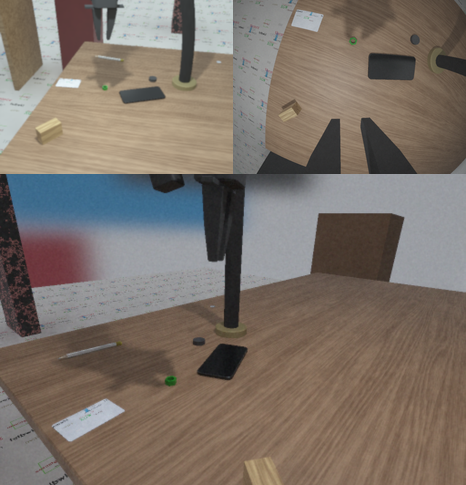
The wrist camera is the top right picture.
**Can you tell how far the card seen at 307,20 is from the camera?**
I'd say 27.5 centimeters.

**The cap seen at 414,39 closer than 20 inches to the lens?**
Yes.

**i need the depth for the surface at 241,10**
Depth: 70.2 centimeters.

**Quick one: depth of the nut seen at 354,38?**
Approximately 29.1 centimeters.

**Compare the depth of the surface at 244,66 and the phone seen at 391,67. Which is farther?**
It's the surface at 244,66.

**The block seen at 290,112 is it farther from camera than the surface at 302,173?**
No.

